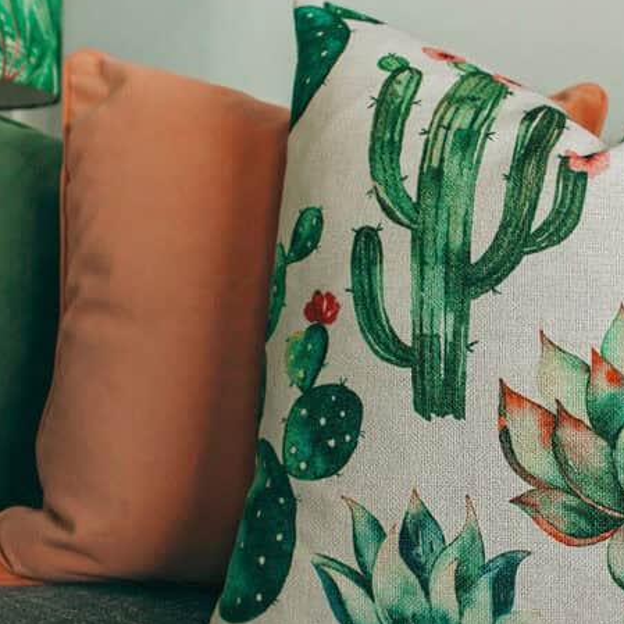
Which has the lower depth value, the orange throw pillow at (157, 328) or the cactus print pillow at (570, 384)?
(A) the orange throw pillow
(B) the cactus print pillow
(B)
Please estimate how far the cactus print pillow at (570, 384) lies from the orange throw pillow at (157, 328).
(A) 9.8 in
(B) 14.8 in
(B)
